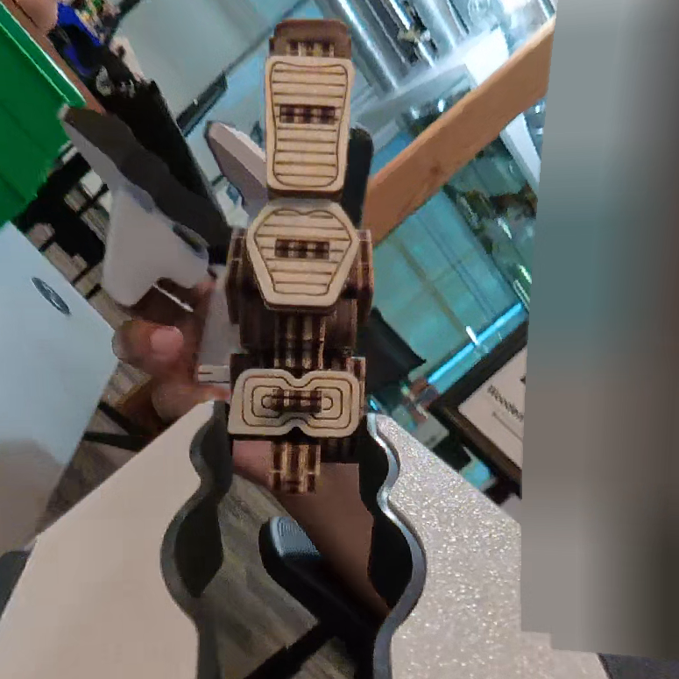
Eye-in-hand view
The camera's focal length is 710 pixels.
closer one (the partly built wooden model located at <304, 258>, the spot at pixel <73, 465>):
partly built wooden model located at <304, 258>
